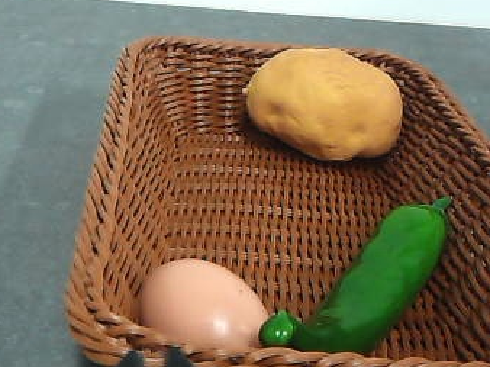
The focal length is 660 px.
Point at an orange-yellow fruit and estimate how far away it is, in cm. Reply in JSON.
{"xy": [325, 103], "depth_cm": 37.4}
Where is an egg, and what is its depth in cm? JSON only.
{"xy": [200, 303], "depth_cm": 25.1}
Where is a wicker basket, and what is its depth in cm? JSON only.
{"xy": [158, 125], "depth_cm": 40.7}
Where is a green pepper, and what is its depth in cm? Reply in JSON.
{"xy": [374, 280], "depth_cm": 28.1}
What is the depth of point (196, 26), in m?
0.675
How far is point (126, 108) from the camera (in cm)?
34.7
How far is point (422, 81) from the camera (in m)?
0.401
